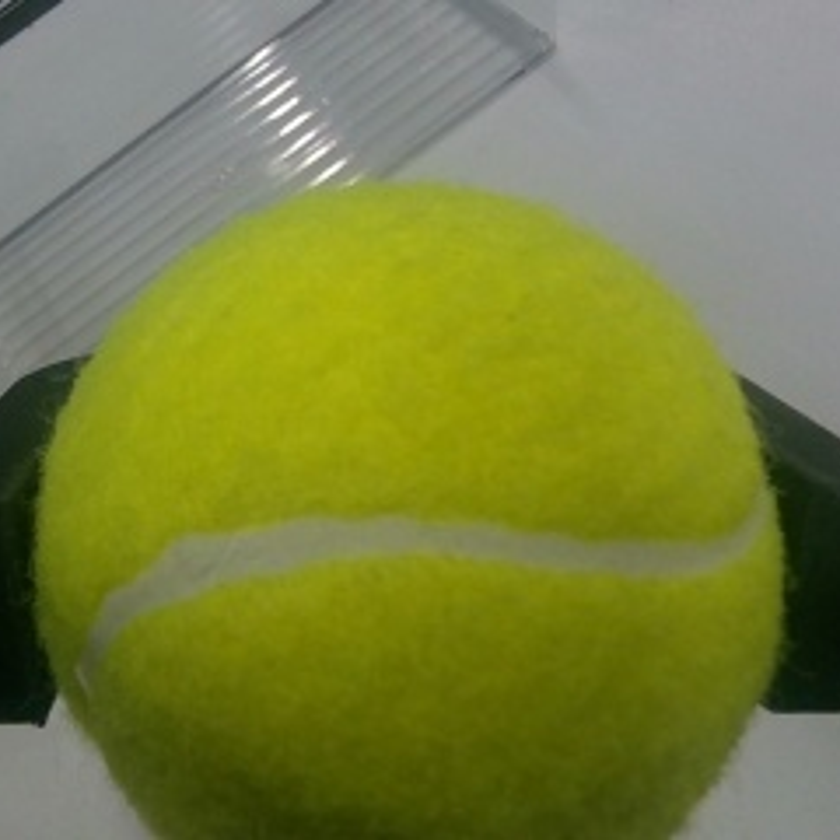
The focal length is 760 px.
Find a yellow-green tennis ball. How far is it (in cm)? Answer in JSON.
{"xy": [407, 554], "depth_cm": 5.5}
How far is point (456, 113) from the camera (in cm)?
27.2
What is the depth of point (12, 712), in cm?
7.8
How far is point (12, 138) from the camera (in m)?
0.345
